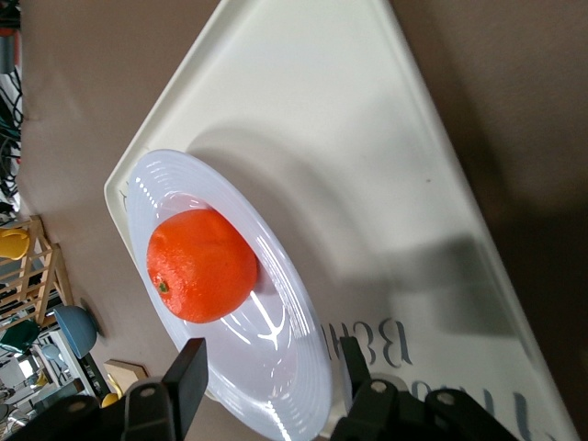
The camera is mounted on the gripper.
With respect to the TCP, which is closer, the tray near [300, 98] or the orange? The orange.
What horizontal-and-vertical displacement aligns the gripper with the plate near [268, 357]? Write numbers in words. Left one centimetre, down five centimetres.
